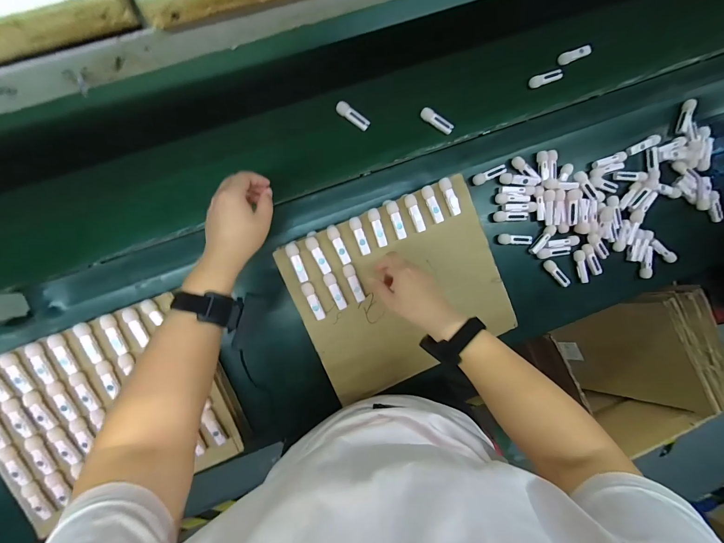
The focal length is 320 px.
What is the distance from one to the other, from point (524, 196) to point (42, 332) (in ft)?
2.886

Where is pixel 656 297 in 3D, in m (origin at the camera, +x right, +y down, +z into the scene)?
(0.649, 0.058, 0.712)

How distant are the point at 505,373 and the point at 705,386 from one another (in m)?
0.730

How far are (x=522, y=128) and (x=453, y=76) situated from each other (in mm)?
167

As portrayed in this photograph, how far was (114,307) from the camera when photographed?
1.808 ft

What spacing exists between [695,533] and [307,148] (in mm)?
624

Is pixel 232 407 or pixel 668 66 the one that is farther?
pixel 668 66

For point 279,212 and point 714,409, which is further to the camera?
point 714,409

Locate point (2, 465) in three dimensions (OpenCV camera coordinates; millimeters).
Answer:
(-545, 294, 491)

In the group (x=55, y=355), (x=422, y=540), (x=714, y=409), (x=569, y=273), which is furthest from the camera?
(x=714, y=409)

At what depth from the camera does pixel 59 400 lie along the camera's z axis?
50.3 cm

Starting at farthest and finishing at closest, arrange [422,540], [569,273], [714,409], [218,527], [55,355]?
[714,409], [569,273], [55,355], [218,527], [422,540]

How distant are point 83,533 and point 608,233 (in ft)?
2.724

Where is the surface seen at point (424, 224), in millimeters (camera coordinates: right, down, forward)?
(107, -80, 554)

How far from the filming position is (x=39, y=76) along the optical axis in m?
0.151

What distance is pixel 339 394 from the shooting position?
22.32 inches

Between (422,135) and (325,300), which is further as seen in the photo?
(422,135)

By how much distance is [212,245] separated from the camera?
1.251 ft

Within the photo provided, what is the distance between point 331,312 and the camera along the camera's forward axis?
0.555m

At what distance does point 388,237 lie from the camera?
0.549 meters

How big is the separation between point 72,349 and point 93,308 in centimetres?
6.9

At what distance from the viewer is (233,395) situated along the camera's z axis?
57.5 centimetres

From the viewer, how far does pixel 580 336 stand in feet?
3.150
